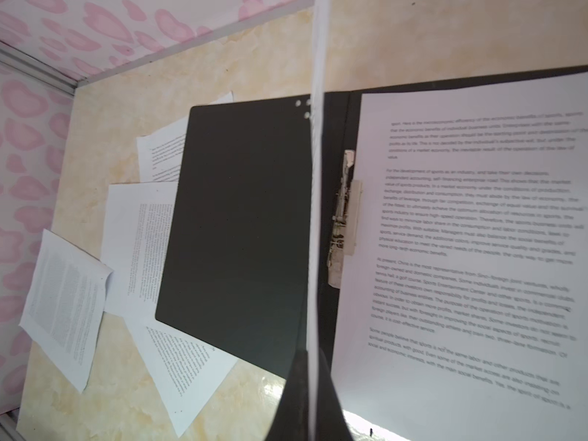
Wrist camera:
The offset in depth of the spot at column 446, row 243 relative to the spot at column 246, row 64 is -6 inches.
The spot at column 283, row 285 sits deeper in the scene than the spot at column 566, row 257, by 4 inches.
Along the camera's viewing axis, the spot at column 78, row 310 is 19 inches out.
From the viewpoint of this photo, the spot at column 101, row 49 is 20 inches away.
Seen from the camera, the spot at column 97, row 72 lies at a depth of 23 inches.
